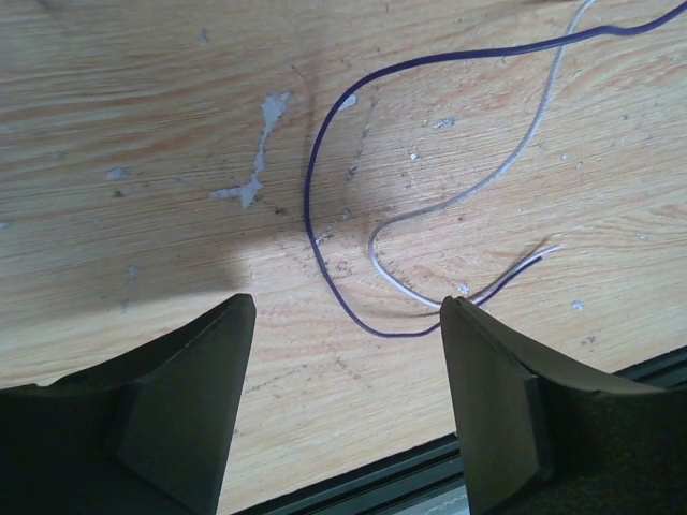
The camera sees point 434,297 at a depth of 197 mm.
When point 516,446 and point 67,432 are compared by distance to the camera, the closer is point 67,432.
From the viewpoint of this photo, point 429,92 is 145 mm away.
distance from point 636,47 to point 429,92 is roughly 91 mm
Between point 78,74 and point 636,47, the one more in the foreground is point 78,74.
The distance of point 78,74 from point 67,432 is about 98 mm.
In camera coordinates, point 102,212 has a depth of 130 mm.
